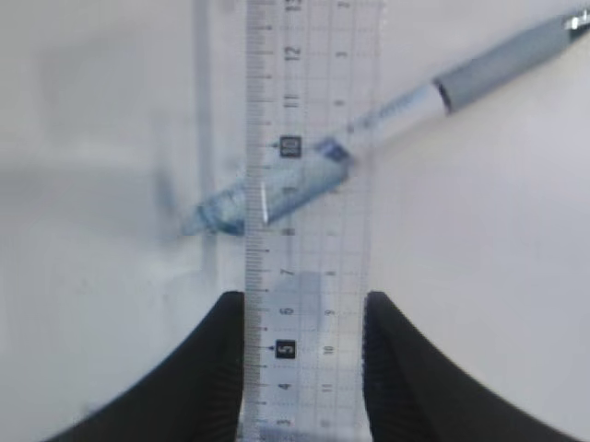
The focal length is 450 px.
Input: how much behind the spot at pixel (218, 384) is the spot at pixel (144, 262)
Measure in cm.
Output: About 7.1 cm
Input: how much behind the spot at pixel (269, 233) is the spot at pixel (462, 175)
Measure in cm.
Output: About 3.9 cm
Input: What depth would a depth sensor at the camera report for the table located at (91, 137) (cm)?
Output: About 15.4 cm
